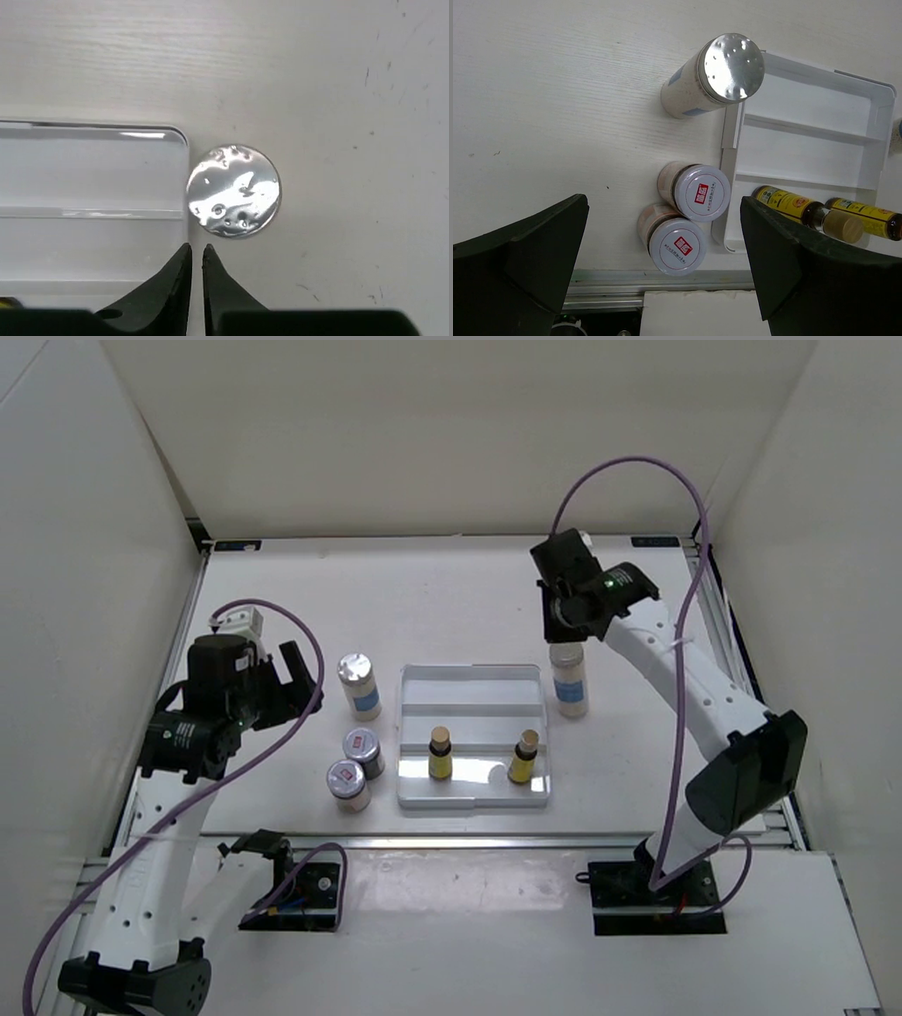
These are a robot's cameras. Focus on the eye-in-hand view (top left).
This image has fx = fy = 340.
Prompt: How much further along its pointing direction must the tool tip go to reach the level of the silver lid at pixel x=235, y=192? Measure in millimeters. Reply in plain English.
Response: The fingertips would draw even with the silver lid at pixel x=235, y=192 after a forward move of 160 mm.

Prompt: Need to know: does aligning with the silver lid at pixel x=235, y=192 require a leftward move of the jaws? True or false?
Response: False

